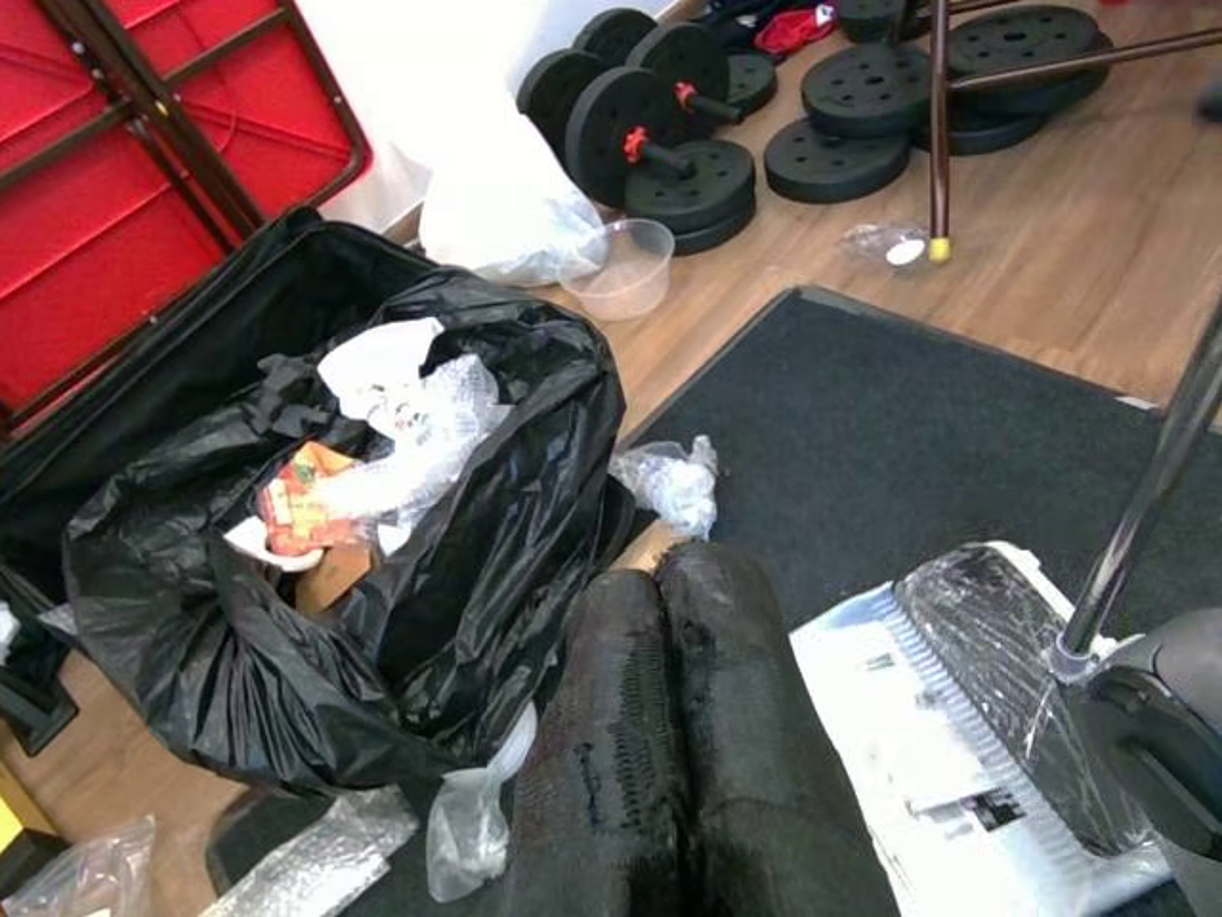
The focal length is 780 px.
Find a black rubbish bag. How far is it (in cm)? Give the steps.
Location: (405, 686)
Endpoints: (153, 731), (616, 375)
Apparent span = √((616 - 153)² + (731 - 375)²) = 584 px
Physical span ≈ 48.1 cm
Depth = focal length · physical span / apparent span = 780 · 48.1 / 584 = 64.2 cm
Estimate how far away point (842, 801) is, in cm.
6.1
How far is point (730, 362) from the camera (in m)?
0.98
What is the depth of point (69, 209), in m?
0.91
